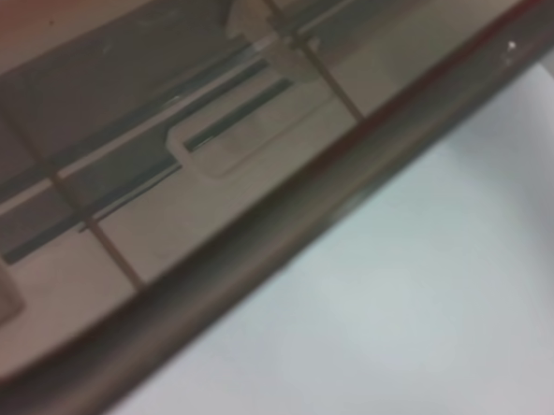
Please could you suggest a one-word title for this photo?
Diagonal

Distance from the surface at (342, 254) to the point seen at (432, 286) in centimetres? Roughly is fine. Return JSON.
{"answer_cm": 7}

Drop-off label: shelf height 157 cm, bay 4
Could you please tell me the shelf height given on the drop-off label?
It is 157 cm.

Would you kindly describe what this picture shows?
It is a blurry, tilted close-up of a long dark bar running diagonally, with a pale smooth surface on its lower right and what looks like a see-through panel with thin lines and a light looped shape on its upper left.

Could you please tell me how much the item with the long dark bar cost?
Sorry, the photo can't show its price.

